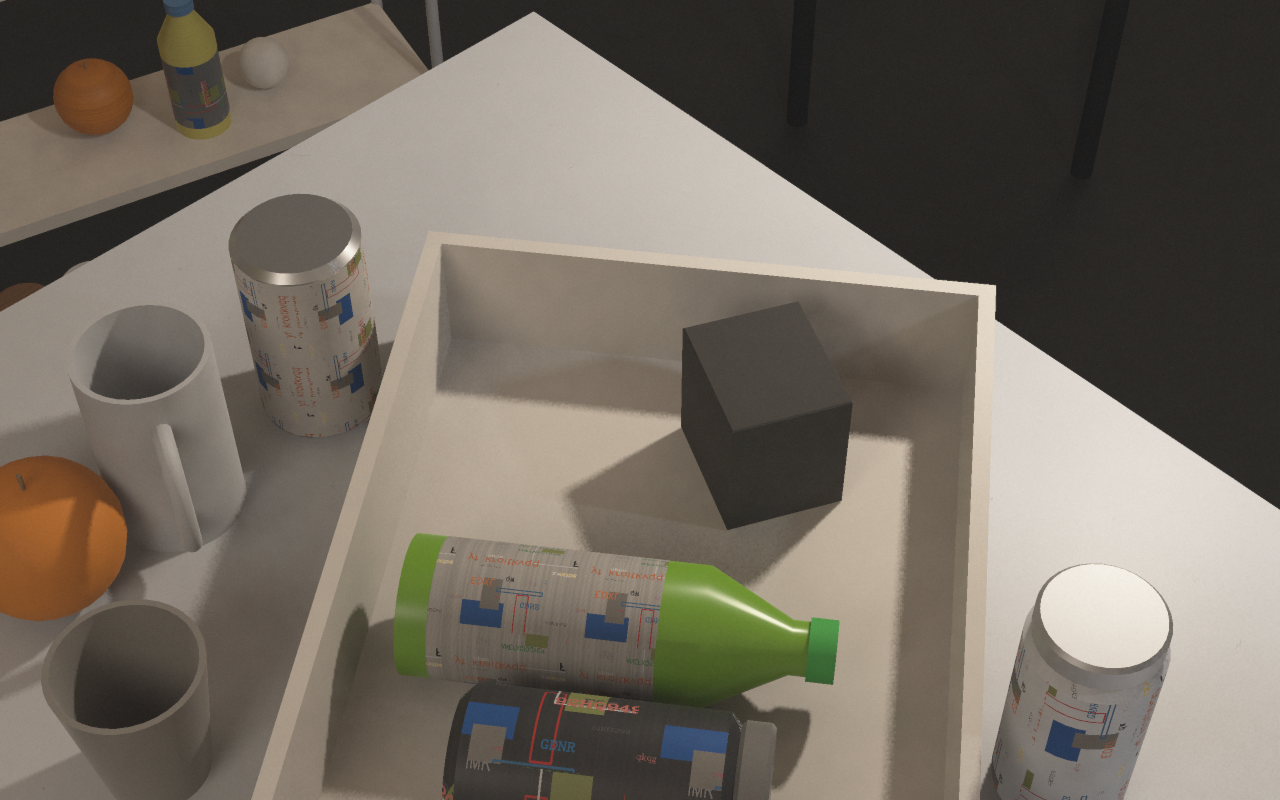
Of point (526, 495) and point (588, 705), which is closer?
point (588, 705)

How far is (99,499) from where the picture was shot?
3.107 feet

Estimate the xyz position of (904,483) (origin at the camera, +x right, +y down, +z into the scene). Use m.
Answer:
(0.138, 0.043, 1.027)

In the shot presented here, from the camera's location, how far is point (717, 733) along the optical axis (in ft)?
2.76

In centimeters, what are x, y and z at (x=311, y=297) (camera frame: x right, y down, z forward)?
(-16.2, -5.0, 97.2)

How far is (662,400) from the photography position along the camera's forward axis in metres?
1.07

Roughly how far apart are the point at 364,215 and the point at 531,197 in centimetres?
10.0

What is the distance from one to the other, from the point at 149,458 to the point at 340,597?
125mm

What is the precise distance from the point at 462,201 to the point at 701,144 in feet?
0.50

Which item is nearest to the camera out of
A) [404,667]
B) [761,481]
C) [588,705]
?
[588,705]

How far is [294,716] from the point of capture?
848 mm

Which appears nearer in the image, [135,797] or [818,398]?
[135,797]

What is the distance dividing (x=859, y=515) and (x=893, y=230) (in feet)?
5.01

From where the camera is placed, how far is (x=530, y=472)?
1.03 metres

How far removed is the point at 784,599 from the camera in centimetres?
97.7

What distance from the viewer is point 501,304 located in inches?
42.23

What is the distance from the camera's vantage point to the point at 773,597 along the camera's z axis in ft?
3.21
